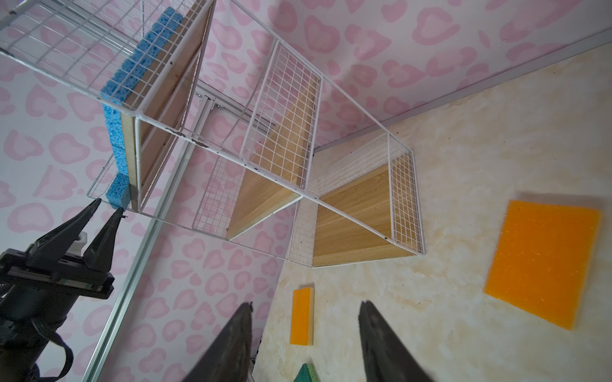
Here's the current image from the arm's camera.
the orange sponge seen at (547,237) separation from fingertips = 29.6 centimetres
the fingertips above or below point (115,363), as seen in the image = above
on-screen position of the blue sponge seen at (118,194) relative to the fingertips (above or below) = above
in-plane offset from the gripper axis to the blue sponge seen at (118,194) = left 23.7 centimetres, down 3.9 centimetres
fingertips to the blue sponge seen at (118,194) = 30.3 centimetres
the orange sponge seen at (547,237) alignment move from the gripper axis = right 26.4 centimetres, down 5.7 centimetres
